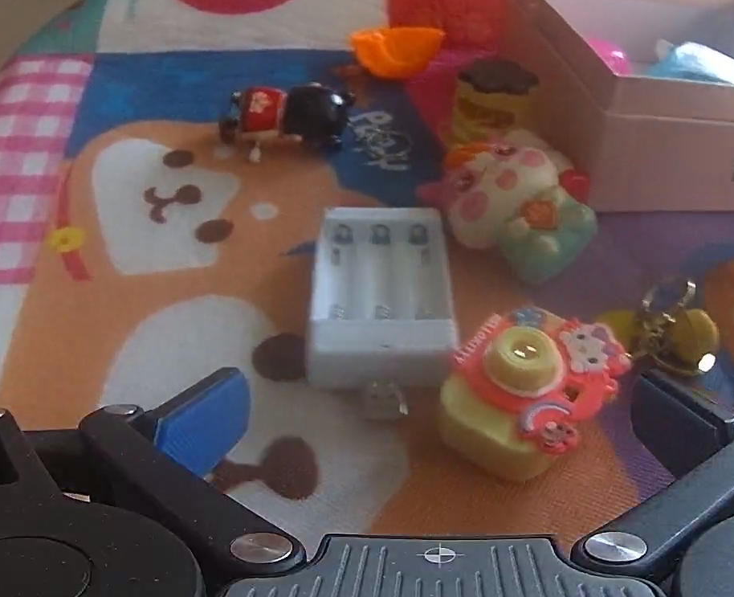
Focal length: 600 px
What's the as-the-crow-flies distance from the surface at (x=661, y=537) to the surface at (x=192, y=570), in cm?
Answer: I'd say 5.5 cm.
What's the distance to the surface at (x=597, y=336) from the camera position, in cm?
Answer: Roughly 17.3 cm from the viewpoint.
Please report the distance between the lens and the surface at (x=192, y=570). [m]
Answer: I'd say 0.061 m.
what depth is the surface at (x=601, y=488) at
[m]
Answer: It's roughly 0.156 m from the lens.
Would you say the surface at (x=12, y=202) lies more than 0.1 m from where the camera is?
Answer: Yes.
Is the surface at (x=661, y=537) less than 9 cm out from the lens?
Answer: Yes.
